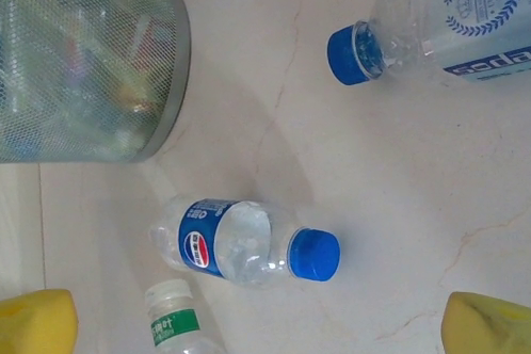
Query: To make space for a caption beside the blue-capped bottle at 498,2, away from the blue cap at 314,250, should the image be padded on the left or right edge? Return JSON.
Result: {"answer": "right"}
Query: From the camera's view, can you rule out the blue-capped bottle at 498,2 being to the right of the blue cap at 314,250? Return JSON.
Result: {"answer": "no"}
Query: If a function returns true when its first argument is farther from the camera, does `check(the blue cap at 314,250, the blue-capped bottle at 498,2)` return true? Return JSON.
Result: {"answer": "yes"}
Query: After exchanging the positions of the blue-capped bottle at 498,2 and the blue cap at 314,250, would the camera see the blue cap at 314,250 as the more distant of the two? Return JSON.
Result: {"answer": "no"}
